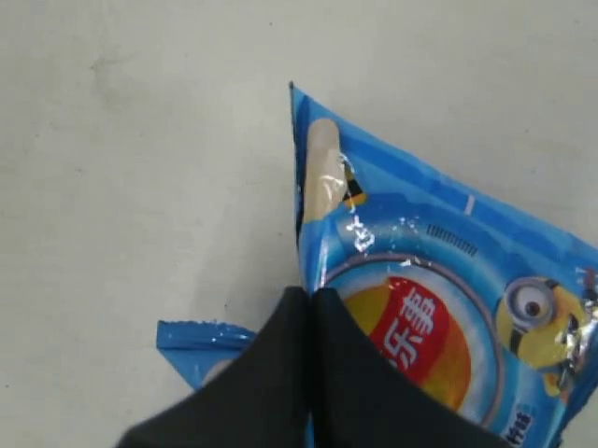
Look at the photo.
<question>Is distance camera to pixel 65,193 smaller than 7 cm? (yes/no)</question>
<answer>no</answer>
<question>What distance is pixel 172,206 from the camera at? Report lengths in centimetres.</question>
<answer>17.7</answer>
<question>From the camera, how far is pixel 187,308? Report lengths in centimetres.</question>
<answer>17.5</answer>
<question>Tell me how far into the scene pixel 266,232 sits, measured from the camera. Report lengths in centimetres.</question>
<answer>17.5</answer>
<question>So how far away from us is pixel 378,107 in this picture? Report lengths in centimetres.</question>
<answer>17.5</answer>
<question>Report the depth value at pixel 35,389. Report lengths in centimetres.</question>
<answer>17.5</answer>
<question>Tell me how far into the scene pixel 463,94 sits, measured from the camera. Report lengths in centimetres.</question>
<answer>17.3</answer>
